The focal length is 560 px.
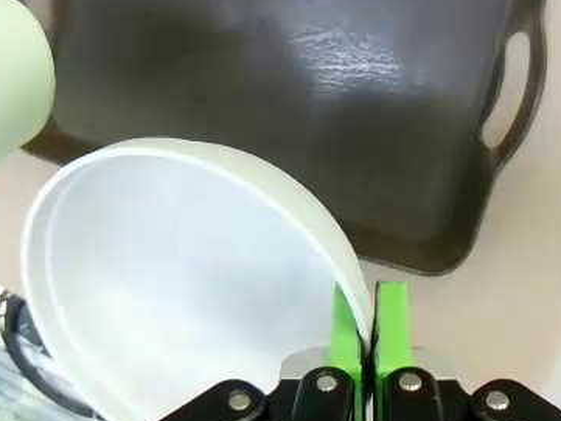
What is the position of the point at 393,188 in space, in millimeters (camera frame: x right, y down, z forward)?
(83, -16, 413)

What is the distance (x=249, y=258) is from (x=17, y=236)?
1.409 ft

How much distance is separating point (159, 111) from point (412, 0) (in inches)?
8.36

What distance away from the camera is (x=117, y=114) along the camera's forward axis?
451 mm

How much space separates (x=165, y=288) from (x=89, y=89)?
325mm

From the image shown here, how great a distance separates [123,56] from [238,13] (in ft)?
0.340

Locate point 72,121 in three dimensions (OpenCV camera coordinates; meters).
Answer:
(-0.181, -0.073, 0.464)

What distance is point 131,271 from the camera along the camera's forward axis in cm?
17.7

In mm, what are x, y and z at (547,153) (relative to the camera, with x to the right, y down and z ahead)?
(195, -41, 381)

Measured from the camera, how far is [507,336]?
1.395 feet

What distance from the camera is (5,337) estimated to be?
2.400 ft

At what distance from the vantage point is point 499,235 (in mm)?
406

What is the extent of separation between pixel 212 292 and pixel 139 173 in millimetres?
44

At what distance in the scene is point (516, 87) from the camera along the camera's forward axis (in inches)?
14.35

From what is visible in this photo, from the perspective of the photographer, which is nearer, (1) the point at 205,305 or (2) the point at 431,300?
(1) the point at 205,305

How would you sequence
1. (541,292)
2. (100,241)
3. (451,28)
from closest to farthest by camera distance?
(100,241) < (451,28) < (541,292)

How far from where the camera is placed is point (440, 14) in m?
0.370

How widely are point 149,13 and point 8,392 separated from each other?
25.65 inches

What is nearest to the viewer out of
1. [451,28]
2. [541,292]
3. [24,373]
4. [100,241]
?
[100,241]

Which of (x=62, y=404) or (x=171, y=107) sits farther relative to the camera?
(x=62, y=404)

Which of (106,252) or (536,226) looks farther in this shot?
(536,226)

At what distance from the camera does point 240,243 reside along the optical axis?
0.164 meters

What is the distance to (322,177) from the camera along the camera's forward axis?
1.388 feet
